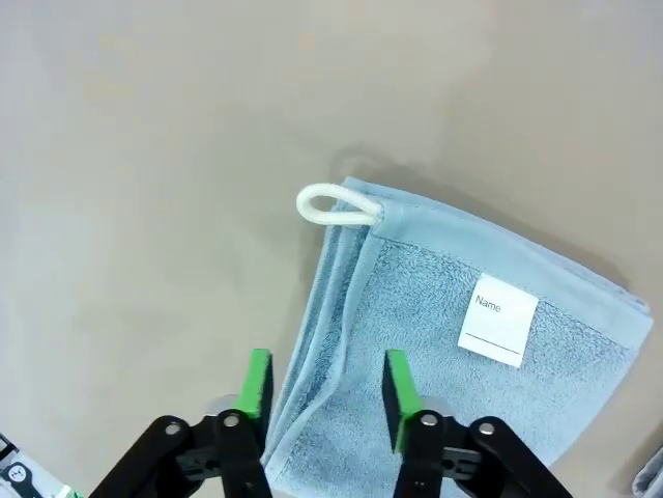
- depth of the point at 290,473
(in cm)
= 18.0
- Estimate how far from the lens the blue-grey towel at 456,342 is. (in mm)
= 165
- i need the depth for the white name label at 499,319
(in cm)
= 15.8
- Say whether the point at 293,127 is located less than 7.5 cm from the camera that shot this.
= no
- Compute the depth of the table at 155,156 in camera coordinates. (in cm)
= 17.8
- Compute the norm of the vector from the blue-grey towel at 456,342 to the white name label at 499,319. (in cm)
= 2.3
